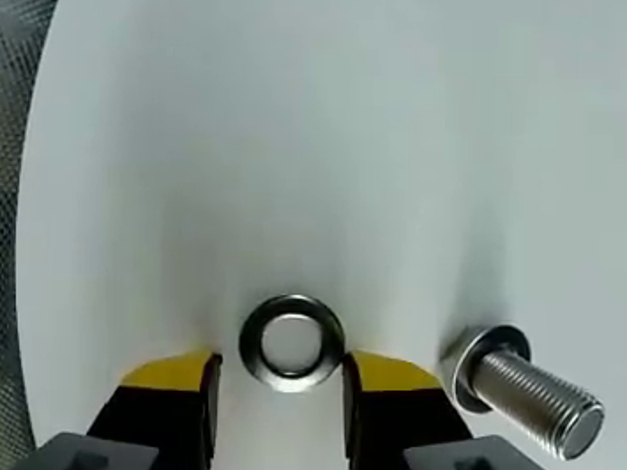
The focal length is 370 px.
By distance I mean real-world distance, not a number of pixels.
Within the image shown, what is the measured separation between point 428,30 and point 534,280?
4.61 inches

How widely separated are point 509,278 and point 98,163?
174mm

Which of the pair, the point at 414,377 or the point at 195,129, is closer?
the point at 414,377

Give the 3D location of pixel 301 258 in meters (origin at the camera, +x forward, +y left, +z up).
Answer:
(0.133, 0.004, -0.009)

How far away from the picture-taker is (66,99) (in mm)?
119

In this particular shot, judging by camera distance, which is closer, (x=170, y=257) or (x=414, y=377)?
(x=414, y=377)

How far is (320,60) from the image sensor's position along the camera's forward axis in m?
0.130

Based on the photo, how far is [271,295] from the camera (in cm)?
13.3

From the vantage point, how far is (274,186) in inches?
5.15

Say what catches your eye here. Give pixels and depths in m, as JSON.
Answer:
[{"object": "threaded stud", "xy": [521, 394], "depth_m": 0.093}, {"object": "table", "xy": [419, 69], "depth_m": 0.134}]

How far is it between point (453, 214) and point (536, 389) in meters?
0.074

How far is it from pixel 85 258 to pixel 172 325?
4.3 cm

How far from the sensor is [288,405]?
137 mm

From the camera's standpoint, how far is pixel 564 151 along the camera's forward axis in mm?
144

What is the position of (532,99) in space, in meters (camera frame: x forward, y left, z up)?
(0.141, -0.103, 0.057)

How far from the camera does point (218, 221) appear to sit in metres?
0.129

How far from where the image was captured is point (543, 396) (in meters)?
0.086
